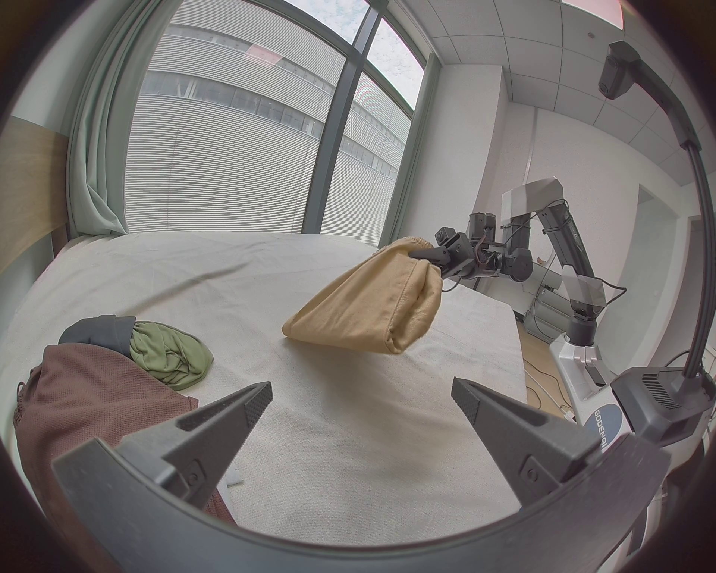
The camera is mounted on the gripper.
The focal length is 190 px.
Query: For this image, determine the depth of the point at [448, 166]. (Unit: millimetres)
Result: About 1771 millimetres.
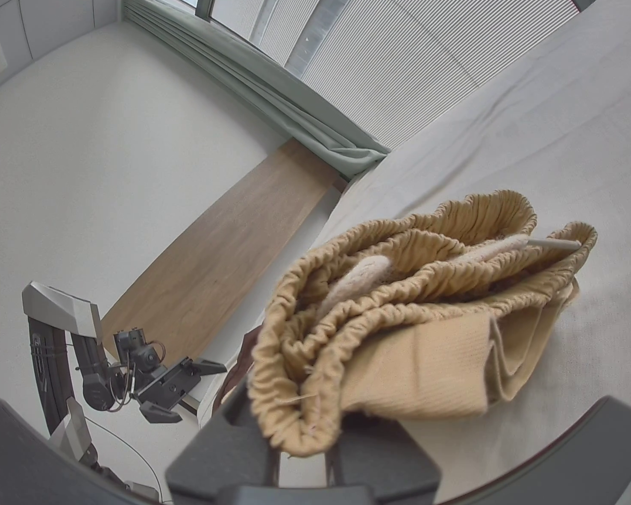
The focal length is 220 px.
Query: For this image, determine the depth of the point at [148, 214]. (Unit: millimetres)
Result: About 830 millimetres.
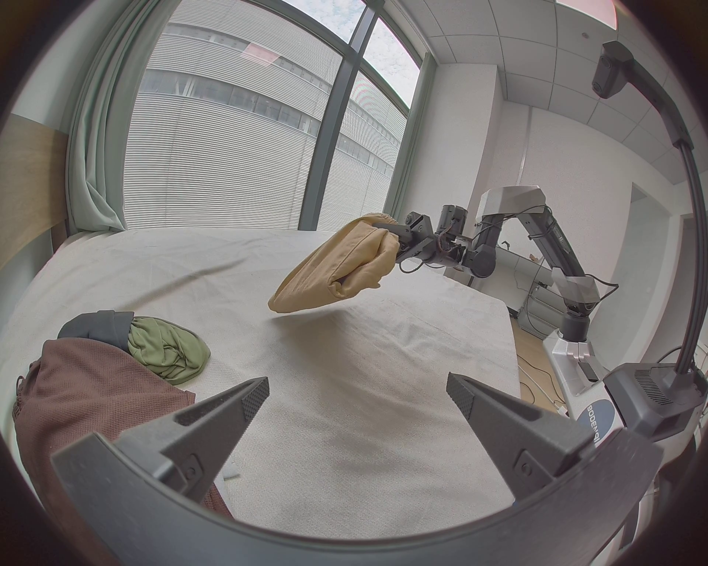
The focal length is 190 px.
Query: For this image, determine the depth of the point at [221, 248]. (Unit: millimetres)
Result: About 648 millimetres.
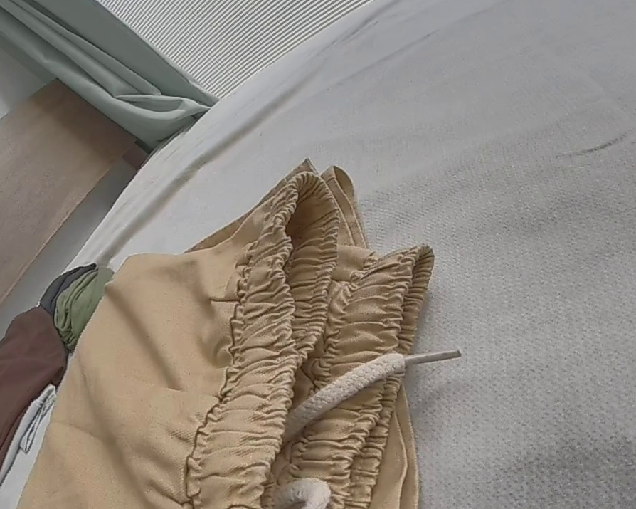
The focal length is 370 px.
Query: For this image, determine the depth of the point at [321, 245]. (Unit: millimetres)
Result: About 152 millimetres.
